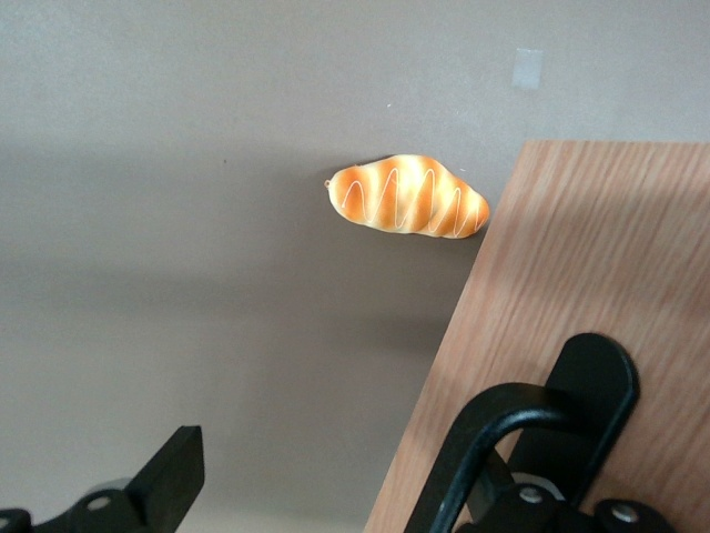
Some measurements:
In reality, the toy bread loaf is 6 centimeters wide.
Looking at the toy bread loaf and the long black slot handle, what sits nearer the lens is the long black slot handle.
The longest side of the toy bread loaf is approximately 13 centimeters.
